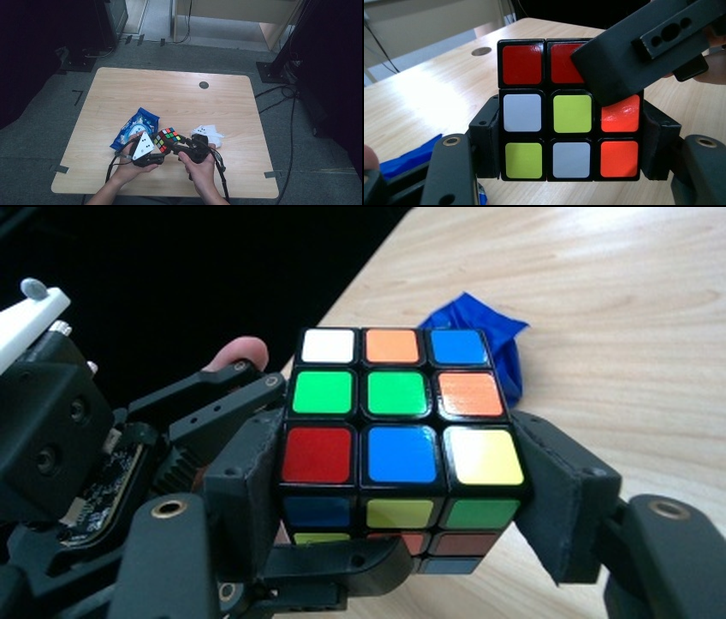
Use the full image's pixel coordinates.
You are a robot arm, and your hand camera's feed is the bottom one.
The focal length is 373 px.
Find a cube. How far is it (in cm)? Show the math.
Position in the image: (398, 446)
Edges: (280, 450), (519, 450)
Apparent span = 519 − 280 = 239 px
Real span ≈ 5.2 cm
Depth = focal length × real span / apparent span = 373 × 5.2 / 239 = 8.1 cm
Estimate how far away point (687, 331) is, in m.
0.21
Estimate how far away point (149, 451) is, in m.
0.13
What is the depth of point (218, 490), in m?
0.06
